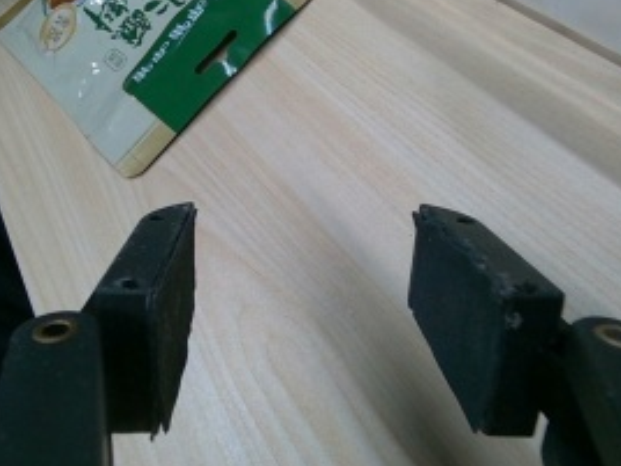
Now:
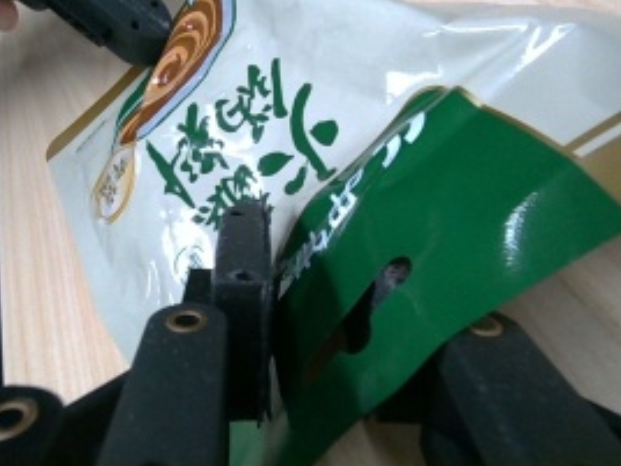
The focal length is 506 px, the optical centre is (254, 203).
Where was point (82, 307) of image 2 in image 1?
[36, 95]
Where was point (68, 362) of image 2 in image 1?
[31, 120]
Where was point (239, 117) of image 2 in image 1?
out of view
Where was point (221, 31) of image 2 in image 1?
out of view
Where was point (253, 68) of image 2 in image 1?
out of view
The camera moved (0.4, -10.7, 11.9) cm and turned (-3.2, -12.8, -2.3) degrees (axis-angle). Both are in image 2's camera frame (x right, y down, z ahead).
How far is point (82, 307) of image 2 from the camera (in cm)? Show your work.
Same point in image 1: (36, 95)
Lens distortion: small
Without the rotation = (36, 95) rotated by (3.2, 12.8, 2.3) degrees = (163, 67)
Shift in y = 67 − 307 = -240 px
Pixels from centre = 67 − 203 = -136 px
Depth = (focal length × move down − pixels from centre × move ahead) ÷ shift = (506 × (-10.7) − (-136) × 11.9) ÷ (-240) = (-5414.2 − (-1618.4)) ÷ (-240) = -3795.8 ÷ (-240) = 15.8 cm
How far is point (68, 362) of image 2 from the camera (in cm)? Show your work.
Same point in image 1: (31, 120)
Lens distortion: small
Without the rotation = (31, 120) rotated by (3.2, 12.8, 2.3) degrees = (158, 91)
Shift in y = 91 − 362 = -271 px
Pixels from centre = 91 − 203 = -112 px
Depth = (focal length × move down − pixels from centre × move ahead) ÷ shift = (506 × (-10.7) − (-112) × 11.9) ÷ (-271) = (-5414.2 − (-1332.8)) ÷ (-271) = -4081.4 ÷ (-271) = 15.1 cm
